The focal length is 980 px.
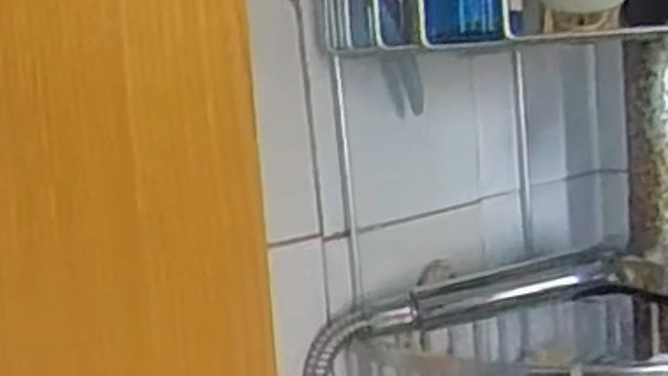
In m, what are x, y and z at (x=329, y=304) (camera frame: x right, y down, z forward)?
(-0.003, 0.069, 0.583)

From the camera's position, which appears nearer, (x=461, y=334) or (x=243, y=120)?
(x=243, y=120)

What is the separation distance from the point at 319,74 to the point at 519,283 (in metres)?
0.17

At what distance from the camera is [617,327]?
69.7 cm

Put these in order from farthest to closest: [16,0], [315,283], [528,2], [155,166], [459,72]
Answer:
[459,72]
[315,283]
[528,2]
[155,166]
[16,0]

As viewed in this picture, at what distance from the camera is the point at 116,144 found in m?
0.45

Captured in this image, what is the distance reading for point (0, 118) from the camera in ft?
1.34

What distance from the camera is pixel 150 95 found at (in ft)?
1.49

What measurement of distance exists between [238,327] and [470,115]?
0.24 meters

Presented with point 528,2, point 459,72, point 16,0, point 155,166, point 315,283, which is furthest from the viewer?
point 459,72

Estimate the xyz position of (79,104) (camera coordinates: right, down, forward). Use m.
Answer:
(-0.113, -0.037, 0.434)

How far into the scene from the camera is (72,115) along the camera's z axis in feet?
1.42

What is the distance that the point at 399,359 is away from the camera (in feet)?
1.88

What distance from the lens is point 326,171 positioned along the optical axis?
1.898 ft

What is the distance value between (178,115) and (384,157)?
17.2 centimetres

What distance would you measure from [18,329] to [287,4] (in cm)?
24.4

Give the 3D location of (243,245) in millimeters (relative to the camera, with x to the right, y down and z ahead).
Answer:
(-45, 29, 493)

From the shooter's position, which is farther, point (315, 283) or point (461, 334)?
point (461, 334)

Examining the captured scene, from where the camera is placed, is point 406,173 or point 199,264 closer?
point 199,264

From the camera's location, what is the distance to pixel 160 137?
1.509 ft

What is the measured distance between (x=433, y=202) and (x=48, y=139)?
0.952 ft

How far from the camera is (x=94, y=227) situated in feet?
1.45

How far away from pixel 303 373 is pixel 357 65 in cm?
18.2
